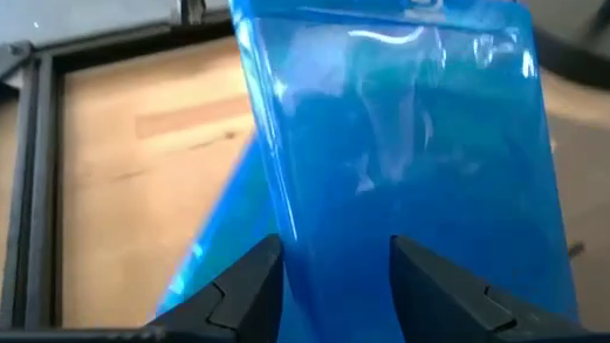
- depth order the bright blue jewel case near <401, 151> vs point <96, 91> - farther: point <96, 91>
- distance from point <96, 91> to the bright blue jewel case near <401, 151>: 30.4 cm
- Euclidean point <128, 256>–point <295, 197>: 17.8 cm
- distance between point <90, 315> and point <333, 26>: 20.9 cm
